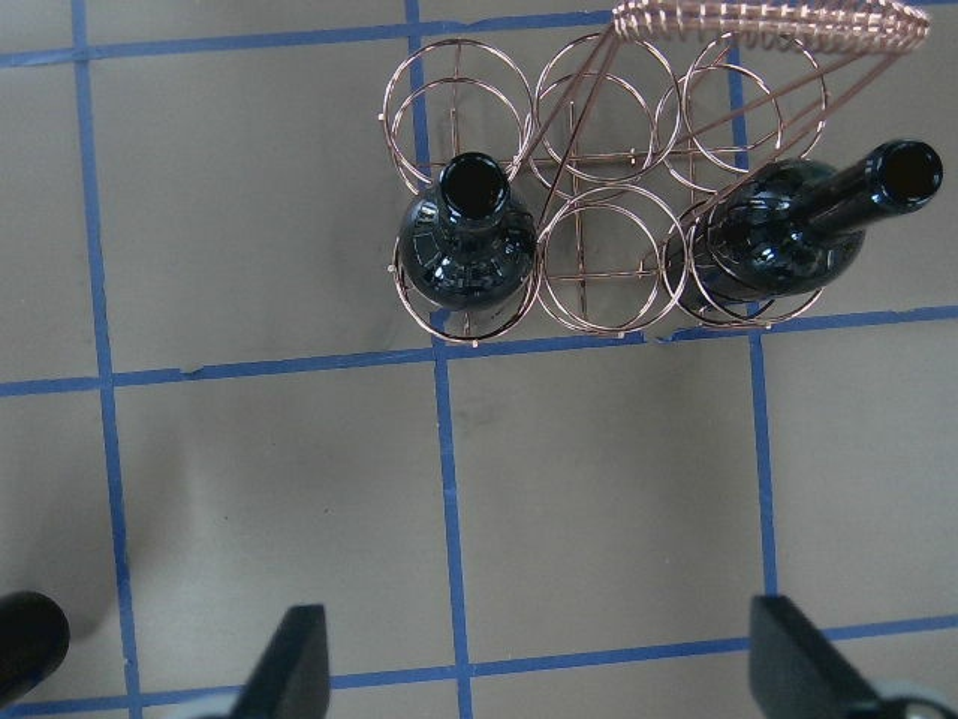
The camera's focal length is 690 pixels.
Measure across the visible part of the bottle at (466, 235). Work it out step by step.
Physical size ~ 6.7 cm
Edges: (423, 192), (519, 288)
Apparent size = sqrt((519 - 423)**2 + (288 - 192)**2) = 136 px
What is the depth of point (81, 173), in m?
0.50
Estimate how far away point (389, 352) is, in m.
0.51
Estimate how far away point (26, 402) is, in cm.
50.2
